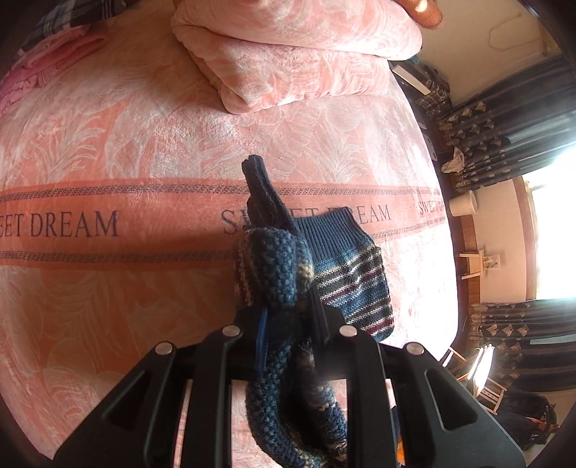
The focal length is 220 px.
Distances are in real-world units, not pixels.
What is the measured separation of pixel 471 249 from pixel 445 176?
0.826 meters

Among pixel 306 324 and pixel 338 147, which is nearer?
pixel 306 324

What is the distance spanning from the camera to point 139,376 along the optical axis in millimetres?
50

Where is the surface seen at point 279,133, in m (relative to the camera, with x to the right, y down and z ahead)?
(-0.021, -0.213, 0.426)

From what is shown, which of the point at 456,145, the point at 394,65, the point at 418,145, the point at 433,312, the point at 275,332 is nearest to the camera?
the point at 275,332

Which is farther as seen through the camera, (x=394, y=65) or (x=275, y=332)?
(x=394, y=65)

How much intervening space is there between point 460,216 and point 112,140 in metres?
2.664

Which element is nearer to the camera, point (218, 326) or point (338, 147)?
point (218, 326)

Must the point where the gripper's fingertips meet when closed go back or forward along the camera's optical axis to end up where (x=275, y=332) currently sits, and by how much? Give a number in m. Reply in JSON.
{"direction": "back", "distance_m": 0.035}

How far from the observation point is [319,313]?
91mm

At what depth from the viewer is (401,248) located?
538 mm

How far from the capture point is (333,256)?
40.5cm

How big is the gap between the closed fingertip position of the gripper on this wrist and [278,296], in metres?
0.031

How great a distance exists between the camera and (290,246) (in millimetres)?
113

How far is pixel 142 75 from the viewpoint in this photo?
0.961 ft

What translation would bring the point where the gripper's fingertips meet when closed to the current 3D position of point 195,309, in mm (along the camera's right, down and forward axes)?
(-142, 75, 169)

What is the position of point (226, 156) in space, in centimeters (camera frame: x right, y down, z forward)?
(-11.1, -14.0, 36.3)

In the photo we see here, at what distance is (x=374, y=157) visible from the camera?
0.552 m

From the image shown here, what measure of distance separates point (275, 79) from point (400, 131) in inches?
21.73

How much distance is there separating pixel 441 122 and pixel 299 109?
7.732ft

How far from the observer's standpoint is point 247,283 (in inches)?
4.40

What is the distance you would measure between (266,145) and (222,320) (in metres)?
0.327

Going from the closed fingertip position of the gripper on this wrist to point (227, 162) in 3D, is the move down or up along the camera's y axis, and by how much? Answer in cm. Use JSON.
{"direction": "up", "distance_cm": 16.4}

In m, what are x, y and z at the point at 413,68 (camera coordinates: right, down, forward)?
(0.891, -1.204, 1.053)

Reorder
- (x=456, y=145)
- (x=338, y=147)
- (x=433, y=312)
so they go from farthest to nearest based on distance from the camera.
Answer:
(x=456, y=145), (x=433, y=312), (x=338, y=147)

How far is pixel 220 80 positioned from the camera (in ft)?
1.093

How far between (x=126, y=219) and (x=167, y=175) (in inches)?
3.79
